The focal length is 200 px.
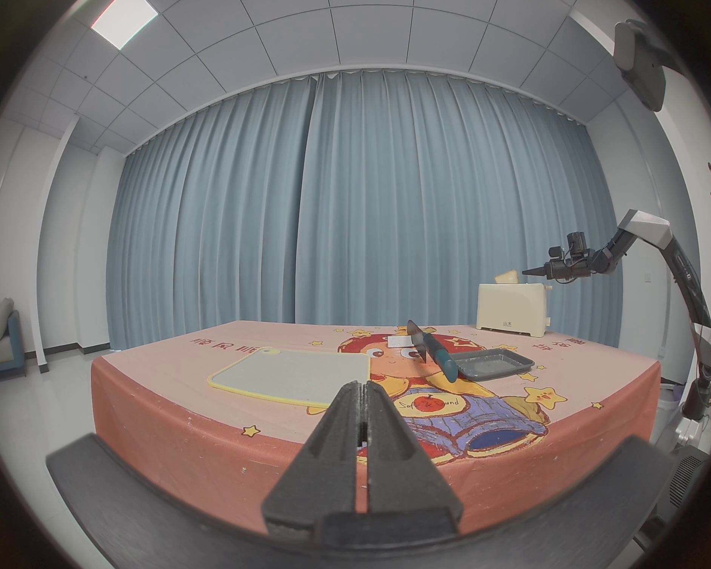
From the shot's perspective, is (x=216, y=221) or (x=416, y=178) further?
(x=216, y=221)

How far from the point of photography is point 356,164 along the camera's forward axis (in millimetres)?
1194

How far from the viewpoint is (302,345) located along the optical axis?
472 mm

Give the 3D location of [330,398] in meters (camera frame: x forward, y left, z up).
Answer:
(0.238, 0.034, -0.152)

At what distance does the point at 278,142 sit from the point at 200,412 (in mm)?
1682

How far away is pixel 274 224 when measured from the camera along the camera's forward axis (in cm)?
122.7

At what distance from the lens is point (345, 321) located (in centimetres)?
122.2

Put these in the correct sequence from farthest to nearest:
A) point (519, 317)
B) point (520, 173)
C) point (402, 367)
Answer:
point (520, 173) > point (519, 317) > point (402, 367)

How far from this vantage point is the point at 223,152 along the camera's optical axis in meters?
1.29

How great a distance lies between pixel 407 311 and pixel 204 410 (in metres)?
1.10

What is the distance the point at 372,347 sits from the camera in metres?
0.46

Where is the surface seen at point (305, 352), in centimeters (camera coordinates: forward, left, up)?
(41.6, 11.2, -15.1)

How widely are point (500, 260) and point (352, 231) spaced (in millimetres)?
1015

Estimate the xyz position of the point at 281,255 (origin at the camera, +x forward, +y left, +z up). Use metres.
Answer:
(1.207, 0.477, 0.186)

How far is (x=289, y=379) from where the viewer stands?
0.28m

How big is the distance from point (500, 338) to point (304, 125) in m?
1.76

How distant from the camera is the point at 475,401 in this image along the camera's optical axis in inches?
8.24

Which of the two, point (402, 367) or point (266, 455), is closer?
point (266, 455)

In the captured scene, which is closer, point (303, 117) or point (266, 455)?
point (266, 455)

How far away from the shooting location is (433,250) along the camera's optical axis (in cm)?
115.5

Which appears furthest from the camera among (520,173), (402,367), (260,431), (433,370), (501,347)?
(520,173)

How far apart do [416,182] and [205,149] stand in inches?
73.50

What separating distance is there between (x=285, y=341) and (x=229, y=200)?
1.35 metres
